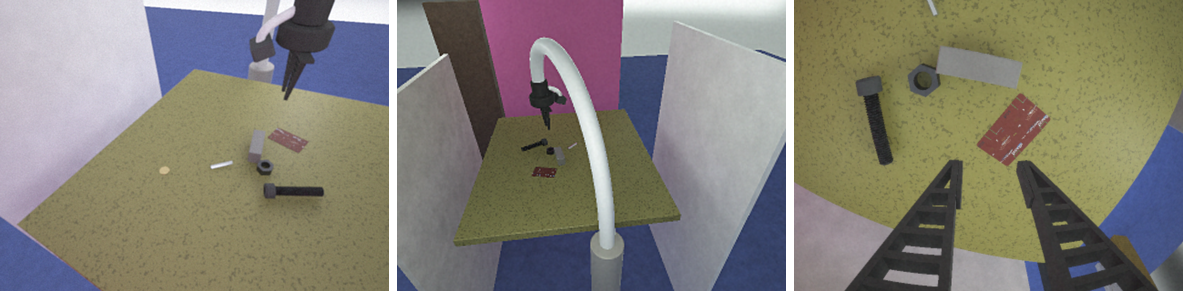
<question>How far does the camera sit from the nut @ [917, 86]? A rough figure will do. Spell it out.</question>
<answer>Two hundred eighteen millimetres.</answer>
<question>If I'm looking through this camera, how far away is the block @ [978, 67]? A rough figure will do. Spell it out.</question>
<answer>One hundred ninety-three millimetres.</answer>
<question>what depth is the card @ [1013, 130] at
A rough figure will do. Spell it out.</question>
<answer>Two hundred sixty millimetres.</answer>
<question>what depth is pixel [988, 262] at
A rough figure will do. Spell it out.</question>
<answer>Five hundred twenty-three millimetres.</answer>
<question>How far back from the lens is the bolt @ [875, 116]? A rough figure will do. Spell it out.</question>
<answer>Two hundred seventeen millimetres.</answer>
<question>depth of pixel [1151, 159] relative to pixel [961, 259], how much more
A rough figure will do. Spell it out.</question>
<answer>Nine hundred twenty-four millimetres.</answer>
<question>closer one? pixel [797, 174] / pixel [1028, 35]</question>
<answer>Pixel [1028, 35].</answer>
<question>Determine the distance from the card @ [1013, 130] to the bolt @ [875, 116]. A rough figure will do. Spell it out.</question>
<answer>One hundred sixty-eight millimetres.</answer>
